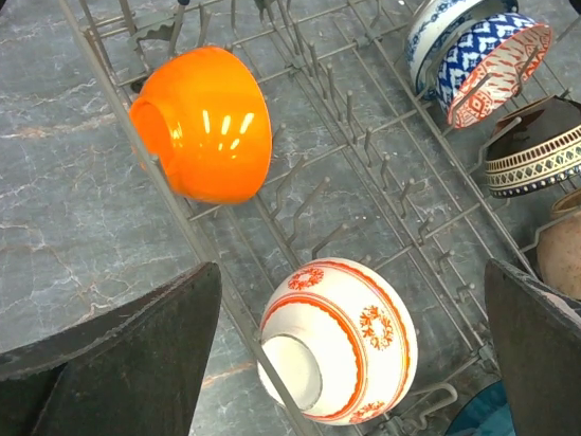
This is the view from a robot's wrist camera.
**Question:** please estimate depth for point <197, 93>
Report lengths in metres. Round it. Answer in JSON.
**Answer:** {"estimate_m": 0.31}

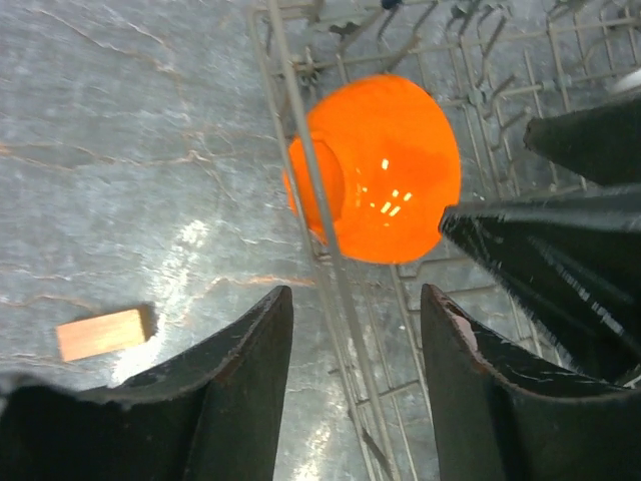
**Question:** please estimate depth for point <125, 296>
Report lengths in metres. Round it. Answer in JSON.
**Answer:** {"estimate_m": 0.32}

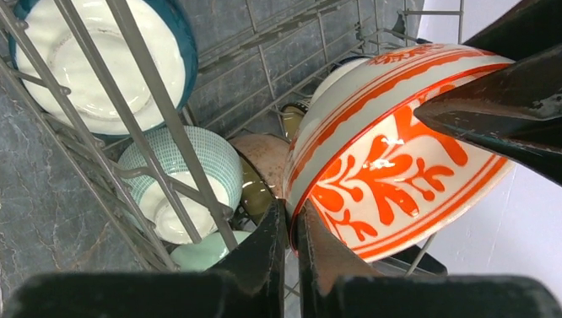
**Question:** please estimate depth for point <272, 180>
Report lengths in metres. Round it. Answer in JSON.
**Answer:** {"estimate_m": 0.33}

